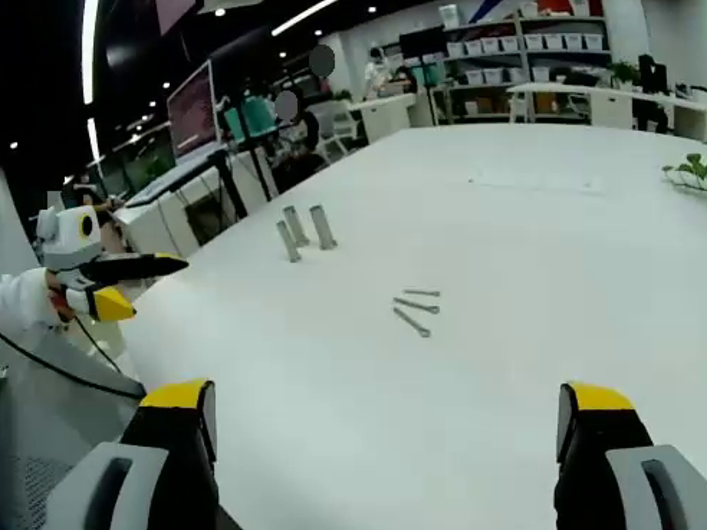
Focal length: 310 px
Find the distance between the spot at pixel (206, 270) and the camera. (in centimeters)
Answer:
Around 51.6 cm.
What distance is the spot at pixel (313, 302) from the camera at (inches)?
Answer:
Around 13.7 in.
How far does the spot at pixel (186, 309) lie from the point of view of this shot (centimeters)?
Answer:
Around 41.8 cm.
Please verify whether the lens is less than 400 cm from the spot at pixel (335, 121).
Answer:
Yep.
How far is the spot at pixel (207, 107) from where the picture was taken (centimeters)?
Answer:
Around 65.1 cm.
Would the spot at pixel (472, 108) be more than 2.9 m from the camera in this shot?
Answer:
Yep.
